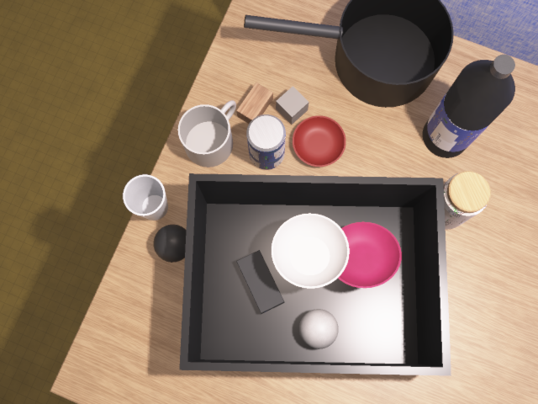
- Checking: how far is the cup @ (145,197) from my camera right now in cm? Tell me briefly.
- About 116.4cm from the camera.
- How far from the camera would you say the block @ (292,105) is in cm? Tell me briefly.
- I'd say 116.4cm.
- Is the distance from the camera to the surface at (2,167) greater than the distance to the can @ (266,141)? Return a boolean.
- true
